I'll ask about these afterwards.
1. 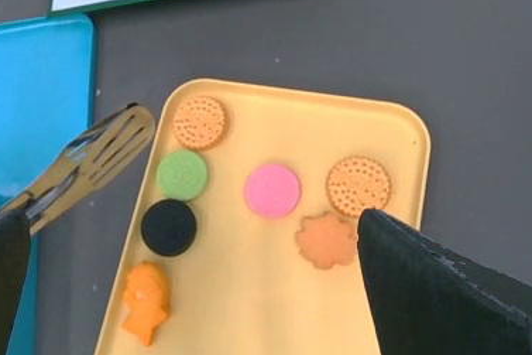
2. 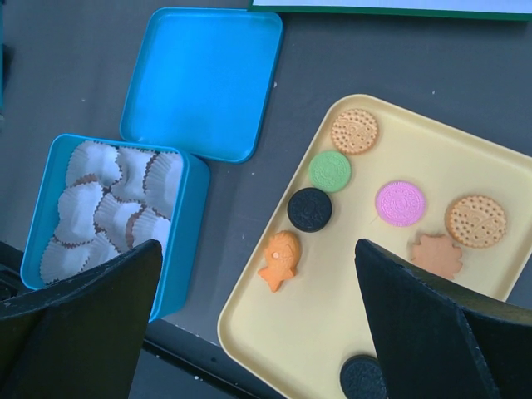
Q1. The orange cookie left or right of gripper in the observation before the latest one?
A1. right

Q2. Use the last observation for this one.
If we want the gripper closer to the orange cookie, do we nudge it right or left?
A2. right

